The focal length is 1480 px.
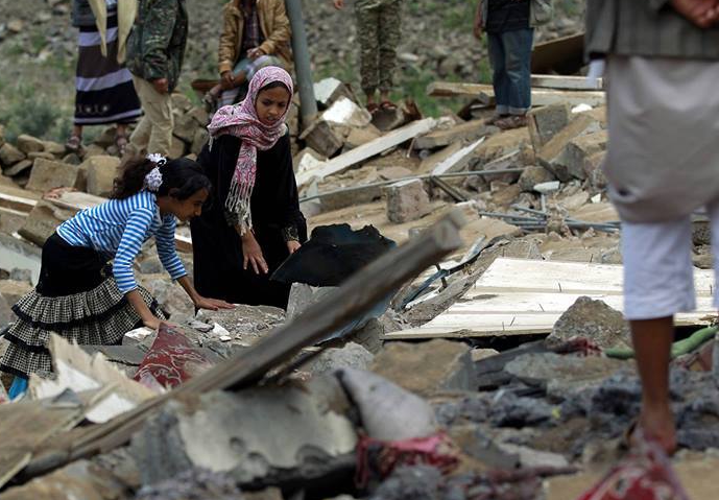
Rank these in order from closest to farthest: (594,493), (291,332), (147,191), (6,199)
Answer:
(594,493)
(291,332)
(147,191)
(6,199)

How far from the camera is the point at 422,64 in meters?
19.2

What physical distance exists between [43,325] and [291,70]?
24.2 ft

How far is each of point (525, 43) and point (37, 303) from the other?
6231mm

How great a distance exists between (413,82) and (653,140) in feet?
49.6

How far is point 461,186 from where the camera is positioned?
11519 millimetres

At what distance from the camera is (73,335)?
22.3 feet

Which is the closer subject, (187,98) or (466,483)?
(466,483)

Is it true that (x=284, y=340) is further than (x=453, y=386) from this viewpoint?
No

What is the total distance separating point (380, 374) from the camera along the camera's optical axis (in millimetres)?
4411

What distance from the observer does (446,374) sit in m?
4.38

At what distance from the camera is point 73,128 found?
14328 mm

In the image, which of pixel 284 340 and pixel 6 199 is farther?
pixel 6 199

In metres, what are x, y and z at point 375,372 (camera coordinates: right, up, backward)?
(0.05, -0.37, -4.46)

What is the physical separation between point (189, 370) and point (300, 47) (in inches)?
322

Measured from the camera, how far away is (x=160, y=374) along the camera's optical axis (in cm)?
552

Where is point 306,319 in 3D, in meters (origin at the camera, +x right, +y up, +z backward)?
(-0.13, -0.17, -3.52)

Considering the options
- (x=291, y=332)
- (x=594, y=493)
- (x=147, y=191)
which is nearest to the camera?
(x=594, y=493)

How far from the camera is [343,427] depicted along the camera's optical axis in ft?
11.9

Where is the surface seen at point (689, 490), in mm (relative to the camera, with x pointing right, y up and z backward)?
(709, -516, -3220)

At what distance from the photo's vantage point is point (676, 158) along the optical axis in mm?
3265

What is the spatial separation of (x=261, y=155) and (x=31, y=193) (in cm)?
630

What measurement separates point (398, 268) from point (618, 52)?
700mm
